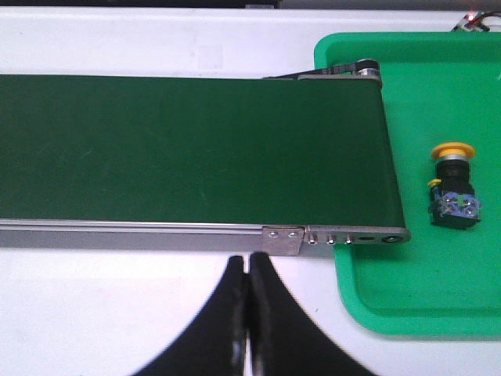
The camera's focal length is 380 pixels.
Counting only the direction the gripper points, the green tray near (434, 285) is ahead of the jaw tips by 19.1 cm.
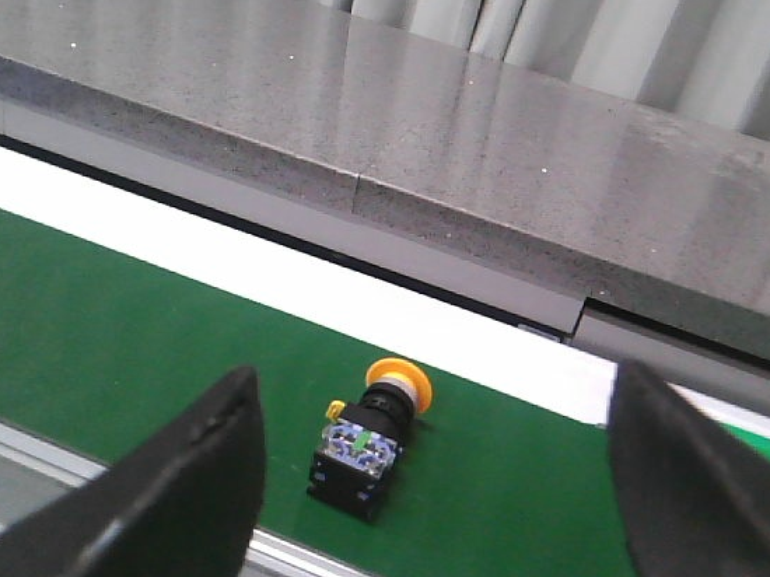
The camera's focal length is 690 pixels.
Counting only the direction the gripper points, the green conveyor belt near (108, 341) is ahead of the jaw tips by 24.2 cm.
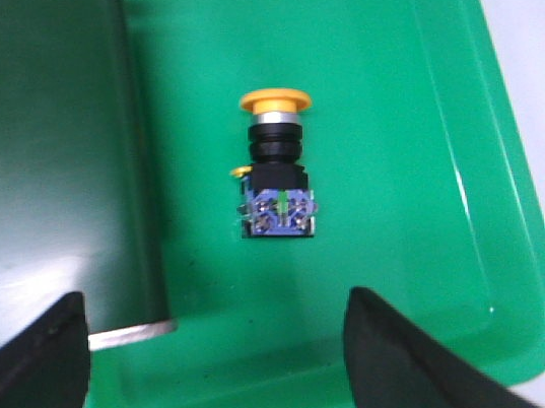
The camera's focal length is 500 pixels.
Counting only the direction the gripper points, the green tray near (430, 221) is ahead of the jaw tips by 18.1 cm.
